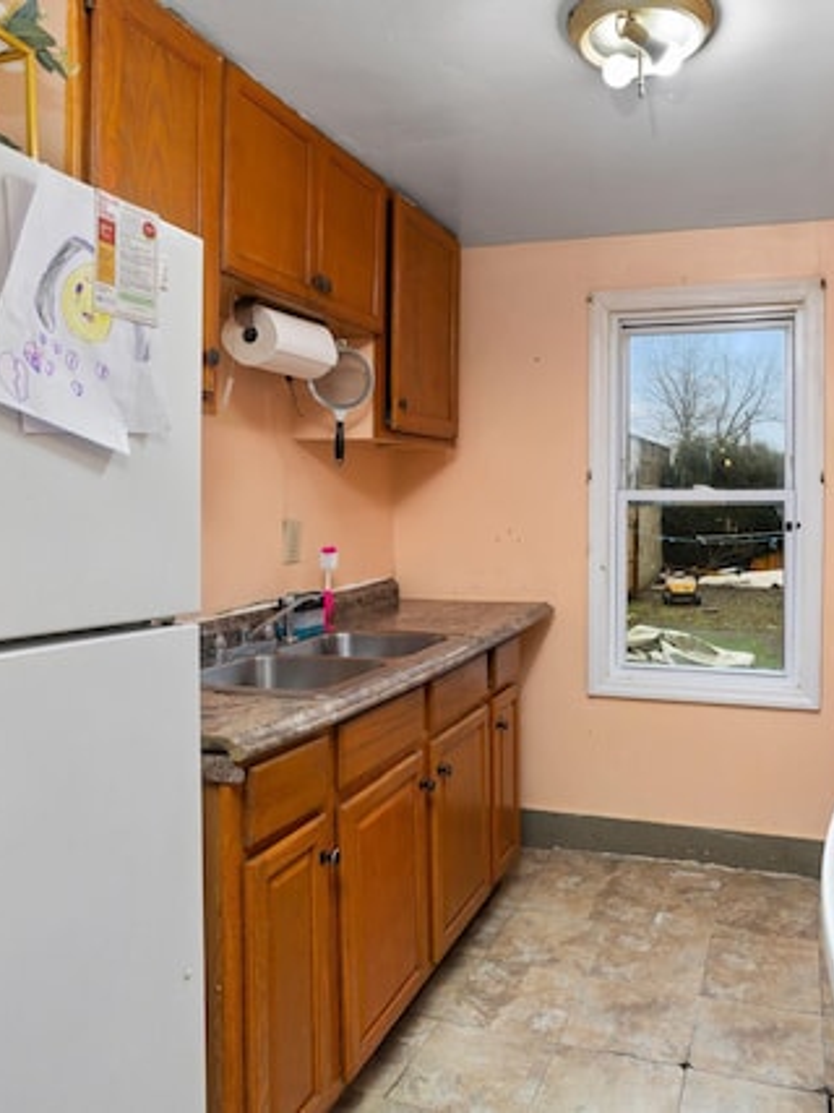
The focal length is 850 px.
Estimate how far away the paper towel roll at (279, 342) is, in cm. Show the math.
Edge pixels: (223, 326), (337, 363)
True size ≈ 29.4 cm
Size in pixels = √((337 - 223)² + (363 - 326)²) = 120 px
Distance = focal length · true size / size in pixels = 850 · 29.4 / 120 = 208.2 cm
